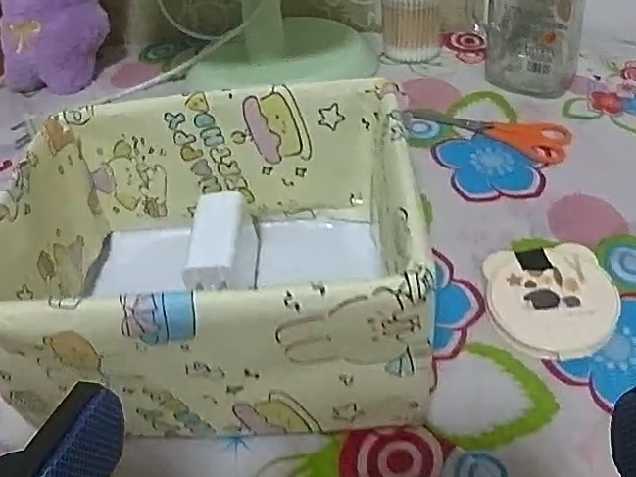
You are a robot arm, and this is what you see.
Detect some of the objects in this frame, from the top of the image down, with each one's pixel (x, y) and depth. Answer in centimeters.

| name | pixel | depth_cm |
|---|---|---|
| orange scissors | [543, 143] | 43.6 |
| white rectangular box | [222, 254] | 29.2 |
| cartoon coaster | [557, 302] | 31.0 |

